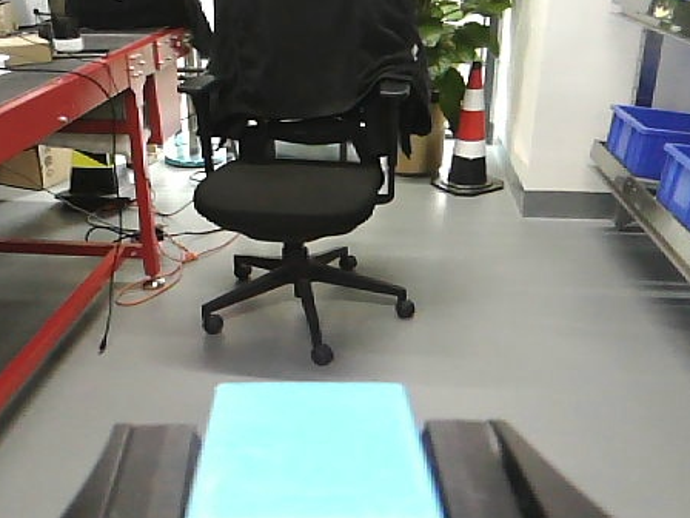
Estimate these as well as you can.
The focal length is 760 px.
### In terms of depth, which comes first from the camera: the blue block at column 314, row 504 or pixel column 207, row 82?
the blue block at column 314, row 504

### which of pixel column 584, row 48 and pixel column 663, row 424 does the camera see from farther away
pixel column 584, row 48

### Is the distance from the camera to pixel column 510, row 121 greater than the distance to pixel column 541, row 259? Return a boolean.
true

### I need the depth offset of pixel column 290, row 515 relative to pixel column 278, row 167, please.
-7.1 ft

